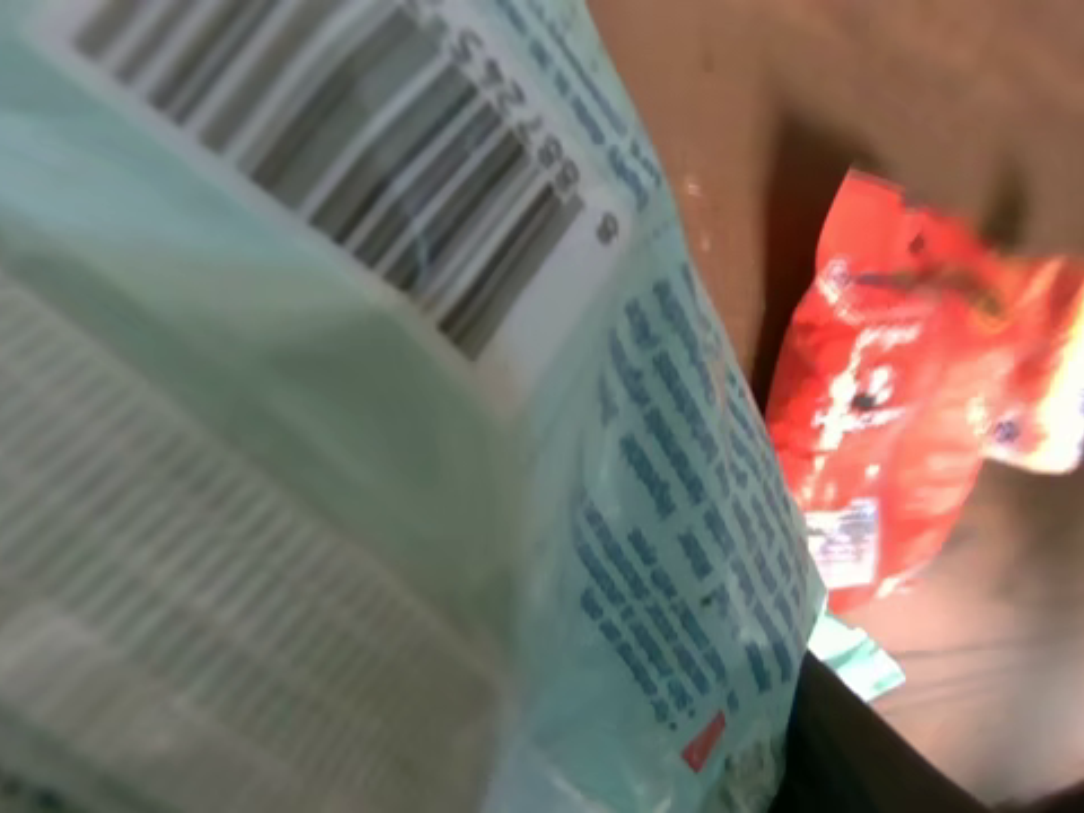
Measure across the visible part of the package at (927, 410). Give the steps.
Actual size ≈ 13.5 cm
Edges: (864, 601), (983, 246)
Apparent size = √((983 − 864)² + (601 − 246)²) = 374 px
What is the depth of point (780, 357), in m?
0.237
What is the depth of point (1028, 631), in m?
0.394
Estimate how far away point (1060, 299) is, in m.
0.247
